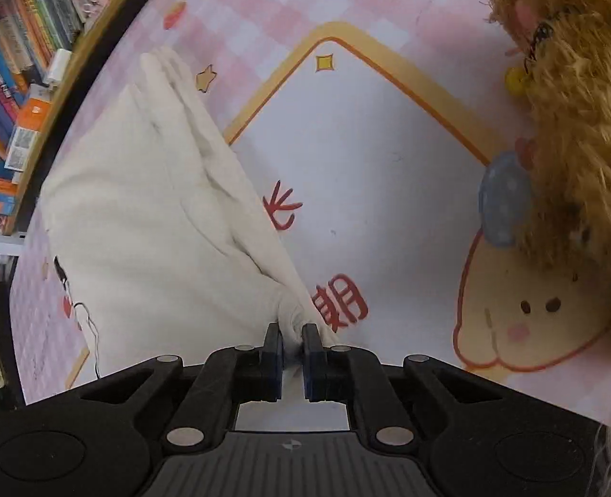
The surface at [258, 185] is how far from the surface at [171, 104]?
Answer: Approximately 77 mm.
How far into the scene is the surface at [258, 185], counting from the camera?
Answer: Estimated at 206 mm.
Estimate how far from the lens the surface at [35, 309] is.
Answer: It's about 465 mm away.
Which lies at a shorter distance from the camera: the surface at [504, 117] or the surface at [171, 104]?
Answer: The surface at [504, 117].
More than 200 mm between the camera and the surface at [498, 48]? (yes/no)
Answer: no
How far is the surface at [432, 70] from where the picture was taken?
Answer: Approximately 155 mm.
